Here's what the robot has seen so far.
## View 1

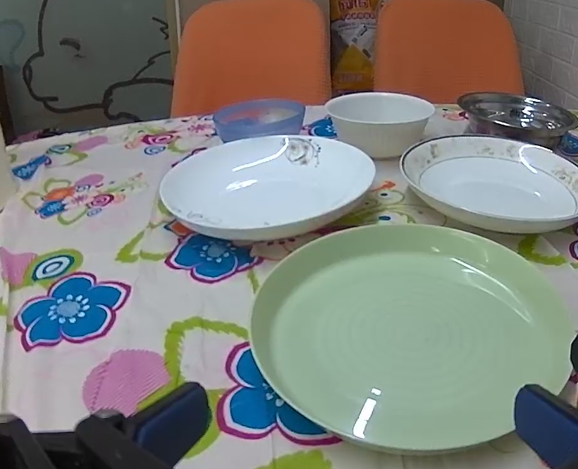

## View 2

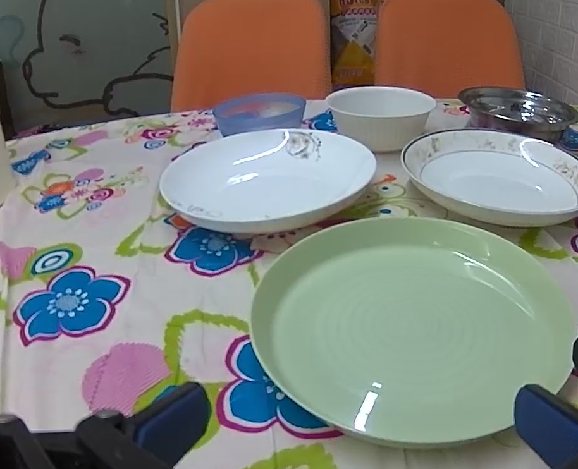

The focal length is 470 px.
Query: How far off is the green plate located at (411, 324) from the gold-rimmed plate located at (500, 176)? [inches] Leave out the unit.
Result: 8.7
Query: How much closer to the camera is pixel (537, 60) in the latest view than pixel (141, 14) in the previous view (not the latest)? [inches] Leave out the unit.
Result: 11.1
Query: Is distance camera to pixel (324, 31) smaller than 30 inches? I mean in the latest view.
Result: no
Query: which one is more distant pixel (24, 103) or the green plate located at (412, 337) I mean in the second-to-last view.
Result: pixel (24, 103)
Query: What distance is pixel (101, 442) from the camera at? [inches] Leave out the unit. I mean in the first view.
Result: 3.2
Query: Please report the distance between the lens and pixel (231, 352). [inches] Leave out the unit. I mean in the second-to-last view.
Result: 9.8
